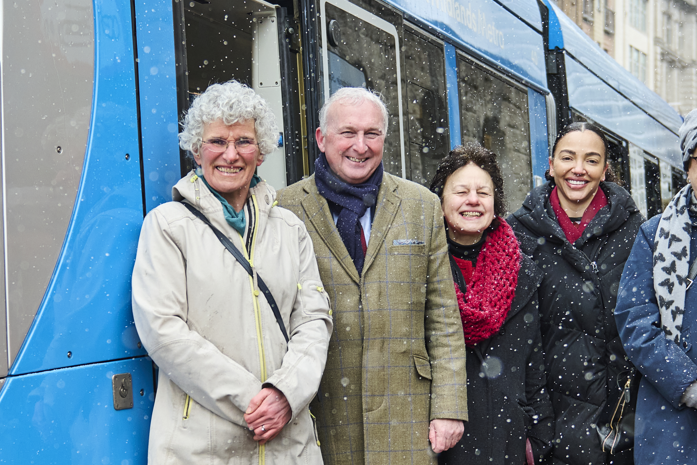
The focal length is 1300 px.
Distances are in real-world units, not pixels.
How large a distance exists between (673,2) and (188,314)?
84.0 m

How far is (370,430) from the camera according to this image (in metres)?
4.08

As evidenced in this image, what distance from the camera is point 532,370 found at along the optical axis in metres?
4.52

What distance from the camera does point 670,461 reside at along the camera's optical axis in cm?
402

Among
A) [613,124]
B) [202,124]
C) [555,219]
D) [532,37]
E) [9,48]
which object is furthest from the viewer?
[613,124]

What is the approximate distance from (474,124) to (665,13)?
79.1 m

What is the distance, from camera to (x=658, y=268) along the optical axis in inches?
164

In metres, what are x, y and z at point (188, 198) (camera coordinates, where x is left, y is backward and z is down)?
(0.45, -3.62, -0.09)

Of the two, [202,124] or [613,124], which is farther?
[613,124]

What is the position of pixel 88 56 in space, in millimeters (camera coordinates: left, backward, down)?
(676, -3377, -456)

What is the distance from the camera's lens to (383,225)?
4191 millimetres

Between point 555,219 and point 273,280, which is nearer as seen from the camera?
point 273,280

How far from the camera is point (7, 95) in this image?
3.09 meters

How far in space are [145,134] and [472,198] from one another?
4.14ft

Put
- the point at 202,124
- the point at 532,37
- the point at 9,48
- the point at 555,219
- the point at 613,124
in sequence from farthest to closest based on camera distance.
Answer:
the point at 613,124, the point at 532,37, the point at 555,219, the point at 202,124, the point at 9,48

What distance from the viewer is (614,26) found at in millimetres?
69926

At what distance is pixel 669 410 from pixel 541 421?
23.1 inches

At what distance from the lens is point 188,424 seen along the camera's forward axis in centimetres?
350

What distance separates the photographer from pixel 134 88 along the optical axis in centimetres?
357

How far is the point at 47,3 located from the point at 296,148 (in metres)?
1.70

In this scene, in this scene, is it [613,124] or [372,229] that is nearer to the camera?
[372,229]

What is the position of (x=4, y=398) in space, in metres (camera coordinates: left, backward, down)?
(0.82, -3.00, 0.39)

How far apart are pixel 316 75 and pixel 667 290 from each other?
4.93 ft
